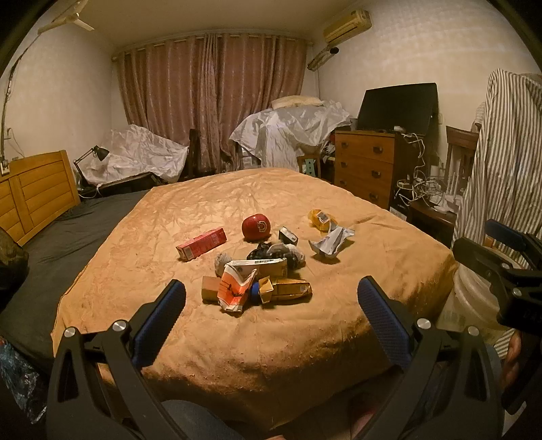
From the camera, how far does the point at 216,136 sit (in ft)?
7.806

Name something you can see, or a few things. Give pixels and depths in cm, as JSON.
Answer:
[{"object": "trash", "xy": [257, 267], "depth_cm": 38.0}, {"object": "glossy red ball", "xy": [256, 227], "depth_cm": 52.6}]

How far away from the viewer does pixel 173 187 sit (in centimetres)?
129.9

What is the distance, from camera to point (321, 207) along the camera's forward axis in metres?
0.743

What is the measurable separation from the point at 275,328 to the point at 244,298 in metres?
0.075

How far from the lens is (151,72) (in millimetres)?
1792

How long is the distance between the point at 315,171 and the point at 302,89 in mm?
1402

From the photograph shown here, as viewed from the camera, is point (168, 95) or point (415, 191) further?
point (168, 95)

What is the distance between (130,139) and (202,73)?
1.192 meters

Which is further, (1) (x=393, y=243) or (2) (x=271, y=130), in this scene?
(2) (x=271, y=130)

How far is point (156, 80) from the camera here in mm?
1872

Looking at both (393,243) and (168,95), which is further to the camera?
(168,95)

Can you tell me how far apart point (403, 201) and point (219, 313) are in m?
1.257

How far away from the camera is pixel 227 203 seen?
885 mm

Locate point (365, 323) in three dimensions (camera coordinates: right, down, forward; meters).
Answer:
(0.156, 0.168, 0.299)

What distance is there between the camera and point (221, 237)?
0.537 metres

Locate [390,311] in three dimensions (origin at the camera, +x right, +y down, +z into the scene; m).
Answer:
(0.056, 0.042, 0.082)

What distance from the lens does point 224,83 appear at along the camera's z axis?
7.107 feet
